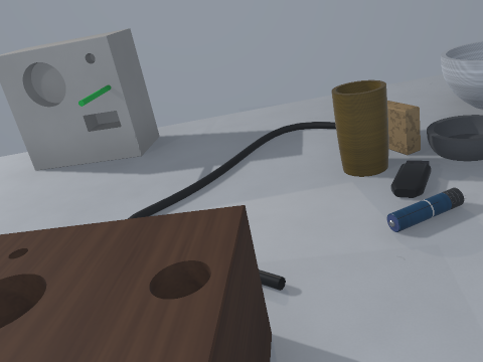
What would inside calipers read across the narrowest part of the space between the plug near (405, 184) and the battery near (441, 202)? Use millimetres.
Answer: 13
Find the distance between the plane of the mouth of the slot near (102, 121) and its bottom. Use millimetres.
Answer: 23
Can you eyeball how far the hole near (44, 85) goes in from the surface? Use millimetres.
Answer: 14
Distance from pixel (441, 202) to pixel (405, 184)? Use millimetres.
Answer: 31
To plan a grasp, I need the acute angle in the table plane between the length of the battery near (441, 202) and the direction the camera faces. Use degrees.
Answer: 72
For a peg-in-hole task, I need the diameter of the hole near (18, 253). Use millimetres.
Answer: 7
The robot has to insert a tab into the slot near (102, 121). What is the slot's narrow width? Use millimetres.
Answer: 16
